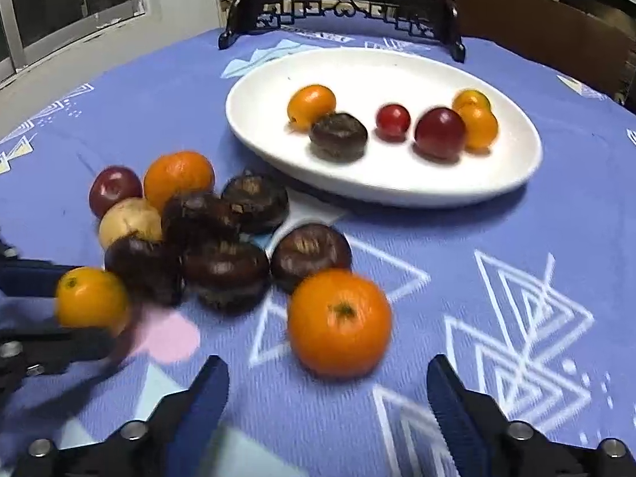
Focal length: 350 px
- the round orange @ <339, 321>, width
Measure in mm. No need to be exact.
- 41 millimetres
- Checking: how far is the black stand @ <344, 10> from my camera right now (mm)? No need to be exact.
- The camera is 464 millimetres from the black stand @ <344, 10>.
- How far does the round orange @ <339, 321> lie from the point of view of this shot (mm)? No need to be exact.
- Its depth is about 128 millimetres.
